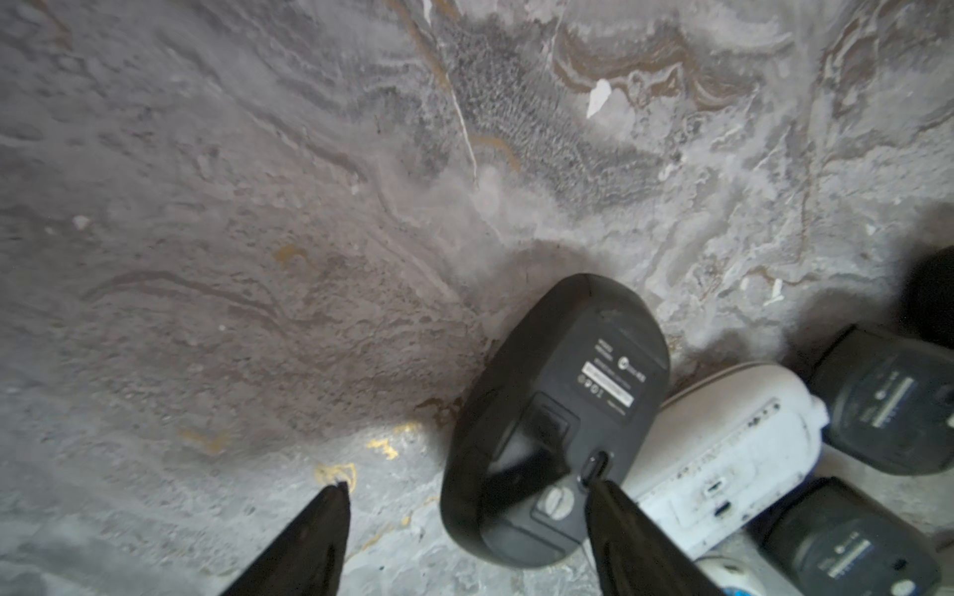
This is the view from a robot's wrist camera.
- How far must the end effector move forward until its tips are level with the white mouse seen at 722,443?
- 2.8cm
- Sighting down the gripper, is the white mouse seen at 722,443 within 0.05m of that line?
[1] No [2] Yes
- [1] No
